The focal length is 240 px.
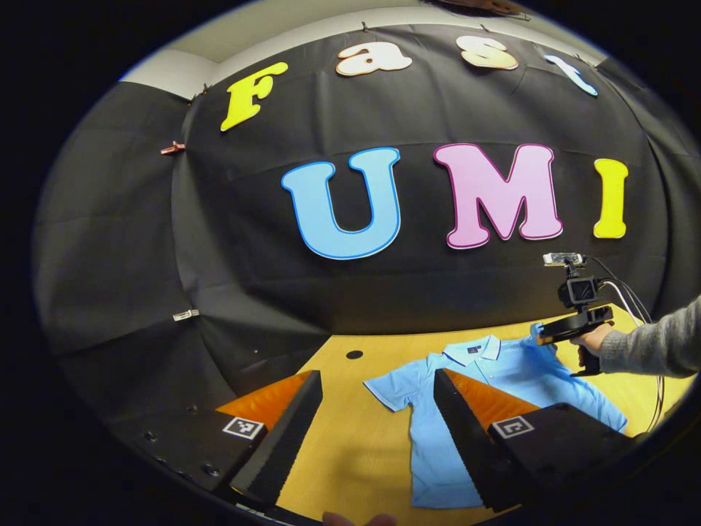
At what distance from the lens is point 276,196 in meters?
0.607

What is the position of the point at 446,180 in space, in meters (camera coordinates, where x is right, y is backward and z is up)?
(0.230, -0.505, 0.232)

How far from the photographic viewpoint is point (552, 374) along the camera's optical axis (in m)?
0.312

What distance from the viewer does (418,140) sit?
1.621 ft

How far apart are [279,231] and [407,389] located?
57.4 centimetres

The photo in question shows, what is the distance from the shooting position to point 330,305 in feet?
2.349

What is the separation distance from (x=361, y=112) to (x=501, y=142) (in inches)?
15.01

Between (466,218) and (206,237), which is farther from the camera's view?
(206,237)

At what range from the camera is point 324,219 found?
59.5 centimetres

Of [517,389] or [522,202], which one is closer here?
[517,389]

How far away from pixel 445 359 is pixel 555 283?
422 mm

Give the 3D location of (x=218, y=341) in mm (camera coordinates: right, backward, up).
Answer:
(-448, -651, -289)

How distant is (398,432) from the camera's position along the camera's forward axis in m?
0.322

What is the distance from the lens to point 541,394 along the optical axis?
0.275 m

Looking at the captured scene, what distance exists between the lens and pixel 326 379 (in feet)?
1.835

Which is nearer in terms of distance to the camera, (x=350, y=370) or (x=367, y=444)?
(x=367, y=444)

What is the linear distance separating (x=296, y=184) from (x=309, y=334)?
22.22 inches
